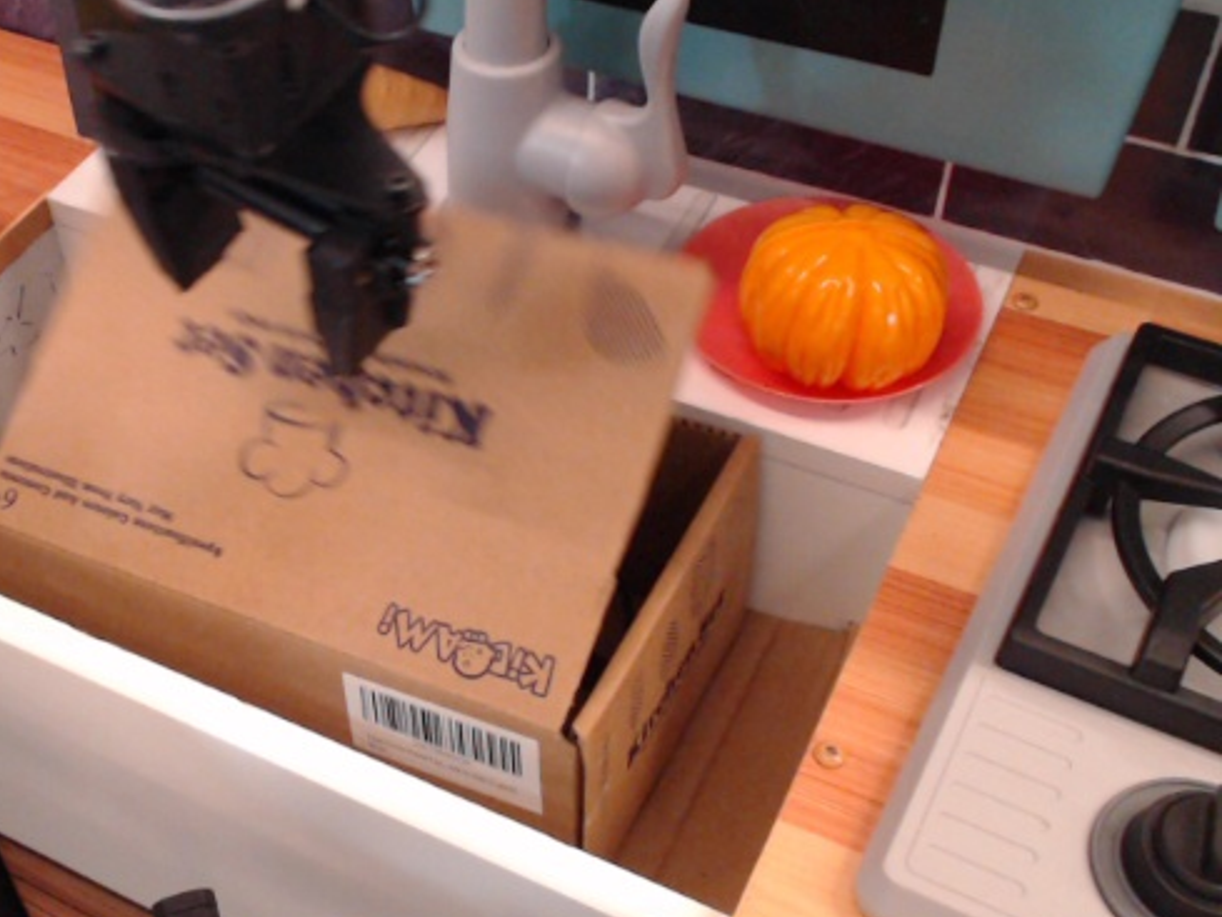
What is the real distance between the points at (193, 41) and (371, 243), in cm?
5.9
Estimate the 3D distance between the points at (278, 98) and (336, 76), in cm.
2.0
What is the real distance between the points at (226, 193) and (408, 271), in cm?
5.6
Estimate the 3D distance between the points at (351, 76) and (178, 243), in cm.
7.3
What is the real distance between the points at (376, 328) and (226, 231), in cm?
5.8
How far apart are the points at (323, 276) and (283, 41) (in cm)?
5.3
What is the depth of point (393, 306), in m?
0.387
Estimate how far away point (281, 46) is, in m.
0.326
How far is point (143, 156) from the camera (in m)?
0.370
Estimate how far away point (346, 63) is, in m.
0.350
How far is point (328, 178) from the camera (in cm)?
33.5
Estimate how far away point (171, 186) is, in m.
0.385
